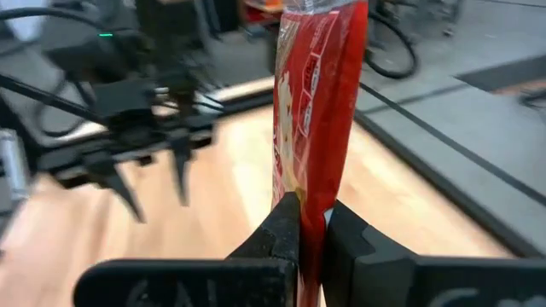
Seen from the camera, the surface at (525, 55) lies at a depth of 9ft.
For the surface at (442, 136) versus the surface at (347, 78), the deeper object is the surface at (442, 136).
The camera is separated from the surface at (471, 179) by 5ft.
Depth-wise, of the surface at (518, 189) and the surface at (69, 159), the nearer is the surface at (69, 159).
